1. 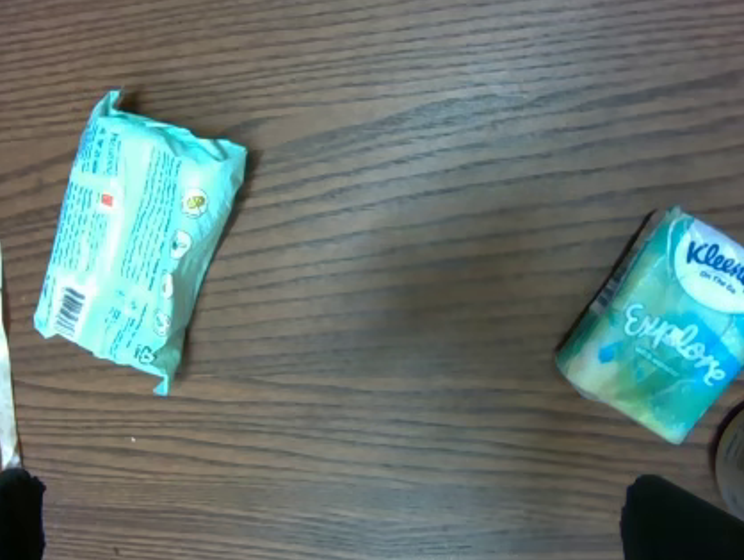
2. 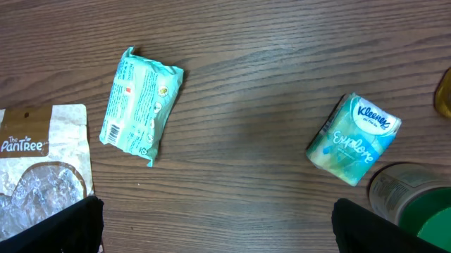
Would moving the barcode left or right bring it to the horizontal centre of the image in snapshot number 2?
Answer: right
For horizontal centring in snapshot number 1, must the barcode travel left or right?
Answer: right
